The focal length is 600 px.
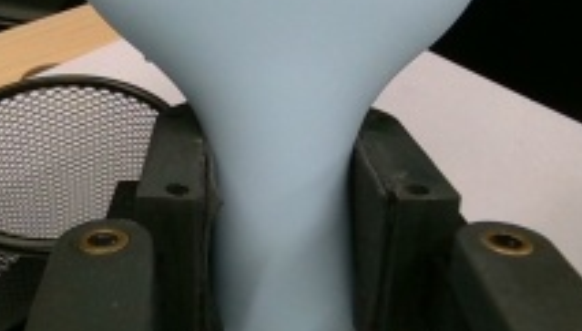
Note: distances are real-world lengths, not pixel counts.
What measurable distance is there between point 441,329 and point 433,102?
386mm

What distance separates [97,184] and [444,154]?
0.241m

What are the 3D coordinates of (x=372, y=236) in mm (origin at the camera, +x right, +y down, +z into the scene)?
(11, 10, 86)

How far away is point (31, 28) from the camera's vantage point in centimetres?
46.8

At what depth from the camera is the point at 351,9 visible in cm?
7.7

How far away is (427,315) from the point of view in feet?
0.289

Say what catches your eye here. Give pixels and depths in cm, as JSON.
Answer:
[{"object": "cup", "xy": [36, 154], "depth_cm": 23.4}]

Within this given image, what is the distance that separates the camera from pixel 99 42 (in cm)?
47.0

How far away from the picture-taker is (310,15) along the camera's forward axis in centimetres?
7.6

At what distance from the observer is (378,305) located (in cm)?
8.6

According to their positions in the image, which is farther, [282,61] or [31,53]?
[31,53]

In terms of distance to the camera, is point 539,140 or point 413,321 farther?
point 539,140

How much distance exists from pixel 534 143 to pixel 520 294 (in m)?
0.397

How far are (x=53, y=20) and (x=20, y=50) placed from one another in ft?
0.182

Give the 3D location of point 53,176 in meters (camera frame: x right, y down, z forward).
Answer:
(-0.101, 0.005, 0.243)

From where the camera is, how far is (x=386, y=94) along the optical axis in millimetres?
452

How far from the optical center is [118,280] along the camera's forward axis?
0.065 metres
